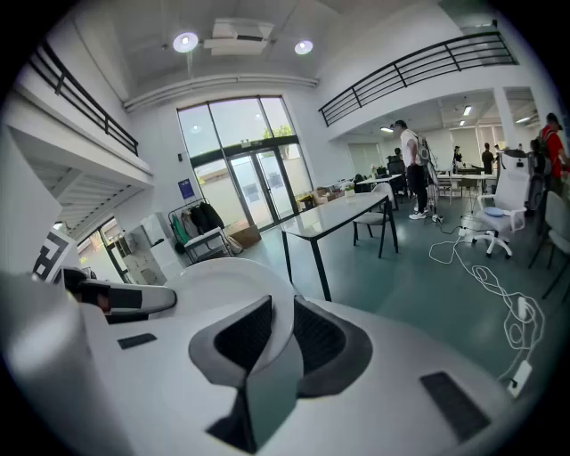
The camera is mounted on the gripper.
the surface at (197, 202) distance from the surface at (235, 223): 1.17 meters
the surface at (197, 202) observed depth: 2.80 meters
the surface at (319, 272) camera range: 0.87 meters
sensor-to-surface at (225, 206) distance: 3.48 meters
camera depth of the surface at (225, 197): 3.45 meters
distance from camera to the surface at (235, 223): 3.66 meters
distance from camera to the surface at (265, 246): 2.93 meters
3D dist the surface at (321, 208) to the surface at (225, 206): 2.92 meters
